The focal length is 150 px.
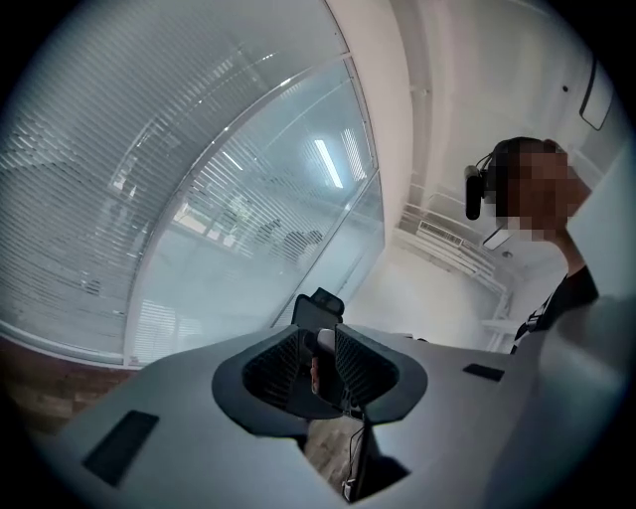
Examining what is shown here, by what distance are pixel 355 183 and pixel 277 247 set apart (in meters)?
0.817

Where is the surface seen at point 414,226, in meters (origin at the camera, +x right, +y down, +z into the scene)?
(2.089, -0.577, 2.863)

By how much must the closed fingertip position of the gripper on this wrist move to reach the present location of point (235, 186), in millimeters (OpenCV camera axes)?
(-344, -328, 435)

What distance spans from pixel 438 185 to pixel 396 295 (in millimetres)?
2181

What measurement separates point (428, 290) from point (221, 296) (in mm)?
3474

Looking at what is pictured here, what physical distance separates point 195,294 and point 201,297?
39mm

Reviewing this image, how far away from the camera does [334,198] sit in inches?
41.54

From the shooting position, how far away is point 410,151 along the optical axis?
5.705 feet

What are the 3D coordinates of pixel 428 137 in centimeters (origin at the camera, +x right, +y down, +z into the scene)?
(147.6, -152.8, 142.0)

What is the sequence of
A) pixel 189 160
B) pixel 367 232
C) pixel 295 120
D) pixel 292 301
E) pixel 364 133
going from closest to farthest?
pixel 189 160
pixel 295 120
pixel 364 133
pixel 292 301
pixel 367 232

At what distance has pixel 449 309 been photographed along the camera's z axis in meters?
2.381

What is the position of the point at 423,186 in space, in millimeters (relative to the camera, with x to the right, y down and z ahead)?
(1875, -1174, 2194)

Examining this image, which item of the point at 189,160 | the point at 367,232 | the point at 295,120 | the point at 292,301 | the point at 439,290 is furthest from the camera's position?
the point at 439,290

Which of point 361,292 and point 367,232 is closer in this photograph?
point 367,232

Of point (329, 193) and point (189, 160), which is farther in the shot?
point (329, 193)

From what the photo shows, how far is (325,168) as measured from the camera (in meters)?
0.855

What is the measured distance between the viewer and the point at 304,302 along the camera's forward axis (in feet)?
3.987

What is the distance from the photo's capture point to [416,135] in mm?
1523

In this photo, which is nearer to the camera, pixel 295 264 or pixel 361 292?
pixel 295 264

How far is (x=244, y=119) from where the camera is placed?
426 mm

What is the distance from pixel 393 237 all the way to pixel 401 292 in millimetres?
1203

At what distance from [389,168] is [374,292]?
7.568ft

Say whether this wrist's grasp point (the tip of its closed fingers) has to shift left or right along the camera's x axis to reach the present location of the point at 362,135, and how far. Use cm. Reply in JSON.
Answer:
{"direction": "right", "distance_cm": 32.9}

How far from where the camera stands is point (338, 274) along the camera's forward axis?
1792mm

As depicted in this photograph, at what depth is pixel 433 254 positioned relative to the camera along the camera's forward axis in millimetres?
2583

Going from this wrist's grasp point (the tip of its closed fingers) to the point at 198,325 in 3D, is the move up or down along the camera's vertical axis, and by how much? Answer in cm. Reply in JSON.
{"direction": "down", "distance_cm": 36.5}

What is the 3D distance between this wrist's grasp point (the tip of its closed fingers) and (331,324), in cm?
126.7
